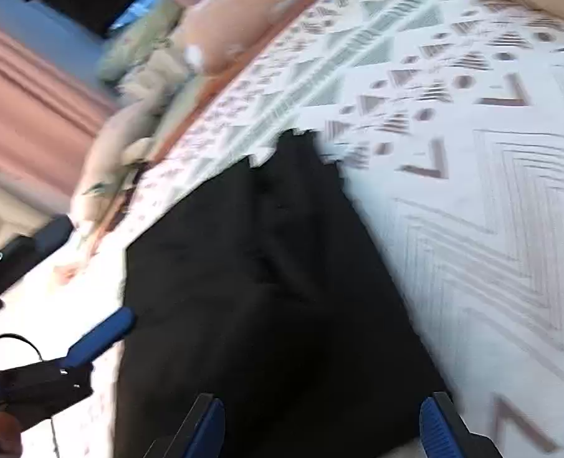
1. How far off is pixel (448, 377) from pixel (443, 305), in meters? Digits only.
0.042
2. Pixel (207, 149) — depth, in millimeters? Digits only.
729
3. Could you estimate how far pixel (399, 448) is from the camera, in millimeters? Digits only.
167
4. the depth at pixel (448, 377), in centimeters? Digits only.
17.3
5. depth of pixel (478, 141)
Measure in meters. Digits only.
0.239
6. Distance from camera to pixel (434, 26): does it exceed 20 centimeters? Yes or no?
yes
